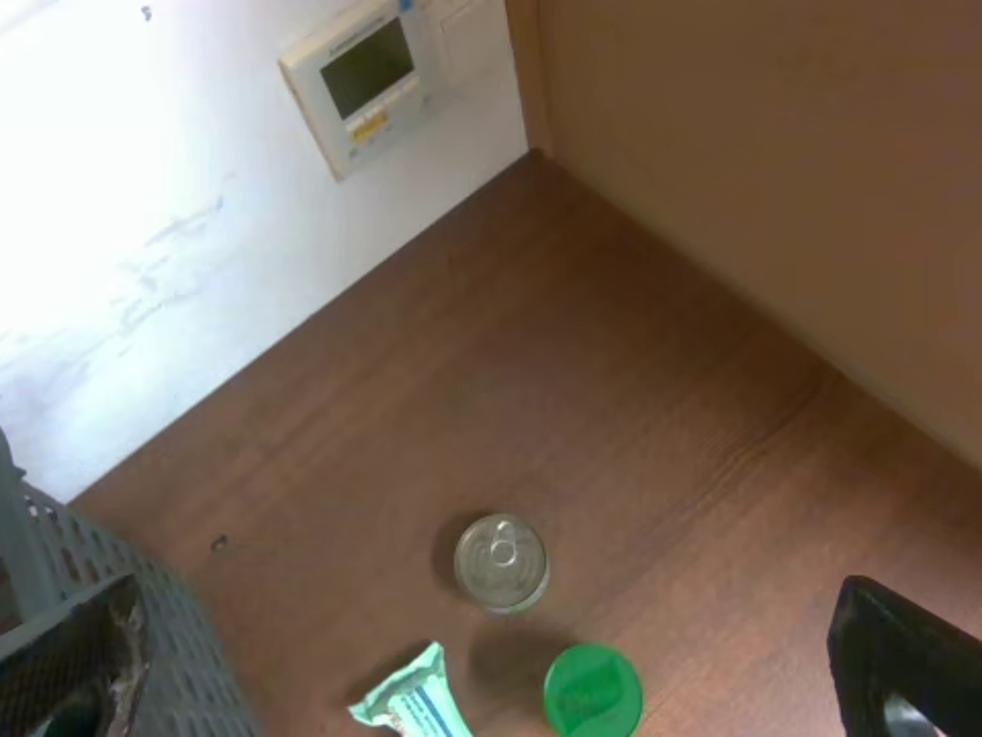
Of the two, the can at column 504, row 566 and the green-lidded jar at column 594, row 703, which one is farther back?
=> the can
How much jaw opening does the can at column 504, row 566 require?
=> 79 millimetres
